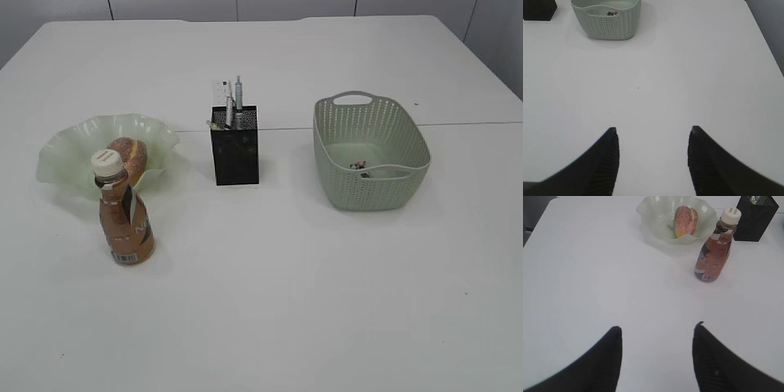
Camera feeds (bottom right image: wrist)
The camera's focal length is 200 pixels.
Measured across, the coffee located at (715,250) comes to 1.9in.
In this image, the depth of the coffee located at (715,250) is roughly 15.5in.
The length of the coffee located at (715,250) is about 6.4in.
